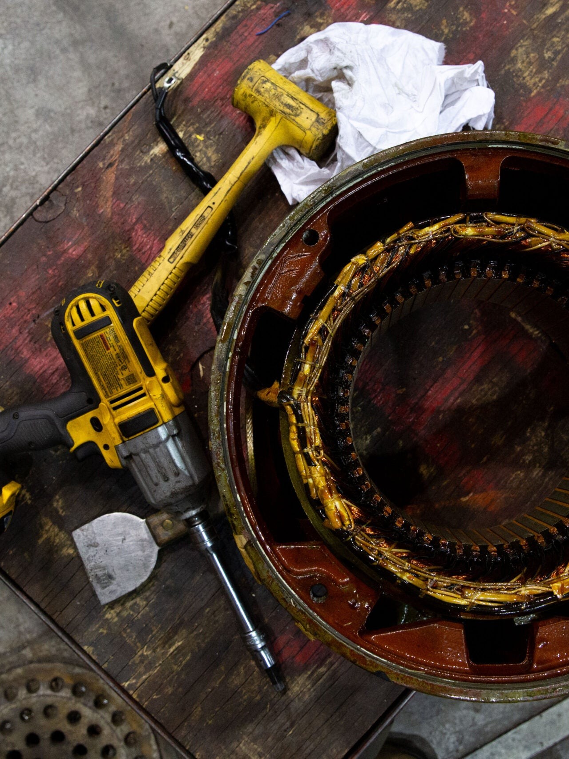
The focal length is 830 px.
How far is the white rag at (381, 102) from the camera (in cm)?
74.0
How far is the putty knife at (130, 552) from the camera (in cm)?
74.0
